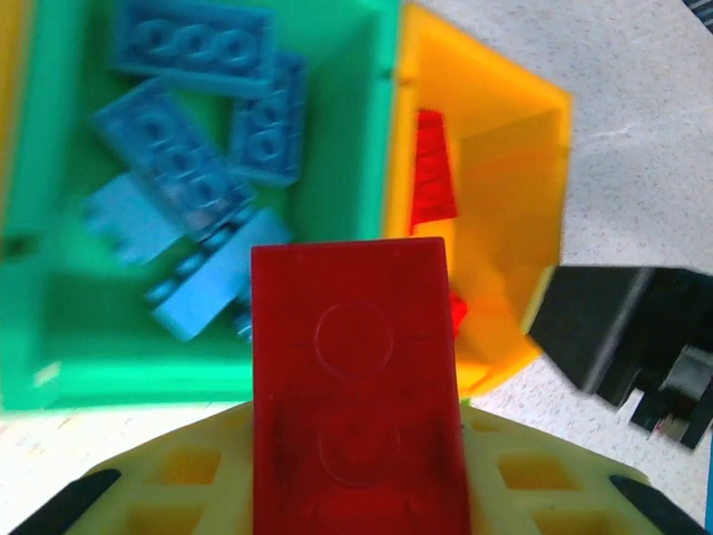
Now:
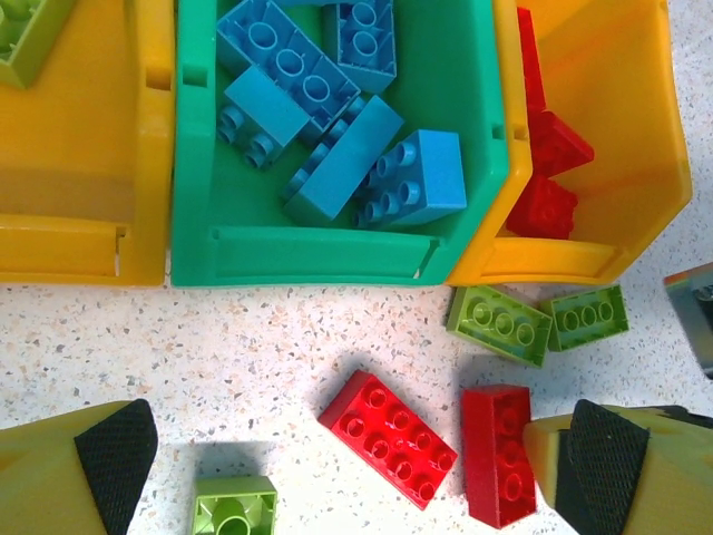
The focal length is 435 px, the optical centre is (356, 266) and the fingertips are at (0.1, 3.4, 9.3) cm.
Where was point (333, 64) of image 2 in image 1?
[223, 167]
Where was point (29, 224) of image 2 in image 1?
out of view
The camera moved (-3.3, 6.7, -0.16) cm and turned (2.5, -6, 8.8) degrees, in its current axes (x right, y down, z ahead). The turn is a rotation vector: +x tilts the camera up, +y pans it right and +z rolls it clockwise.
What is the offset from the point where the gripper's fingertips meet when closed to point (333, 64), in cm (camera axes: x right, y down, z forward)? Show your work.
In image 1: (223, 167)
Lens distortion: small
With the camera's turn undone = (223, 167) rotated by (-2.5, 6, -8.8) degrees = (261, 206)
Parallax in y = 206 − 64 = 142 px
Pixels from centre = 206 − 266 = -60 px
Depth = (focal length × move down − pixels from centre × move ahead) ÷ parallax = (435 × 6.7 − (-60) × (-0.16)) ÷ 142 = (2914.5 − 9.6) ÷ 142 = 2904.9 ÷ 142 = 20.5 cm
Right of the camera = (x − centre x) × depth ÷ focal length = (333 − 356) × 20.5 ÷ 435 = -1.1 cm
Down from the camera = (y − centre y) × depth ÷ focal length = (64 − 266) × 20.5 ÷ 435 = -9.5 cm
Offset = (right, down, depth) − fingertips = (-1.1, -9.5, 20.5) − (0.1, 3.4, 9.3) = (-1.2, -12.9, 11.2) cm
If I closed now, would that point be between the fingertips? no
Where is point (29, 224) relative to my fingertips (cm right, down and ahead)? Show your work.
In image 1: out of view, so can't triangulate
Estimated depth ≈ 13.5 cm
Right of the camera ≈ -10.3 cm
Down from the camera ≈ -1.3 cm
Offset = (right, down, depth) − fingertips = (-10.3, -1.3, 13.5) − (0.1, 3.4, 9.3) = (-10.4, -4.7, 4.2) cm
If I closed now, would that point be between the fingertips? no
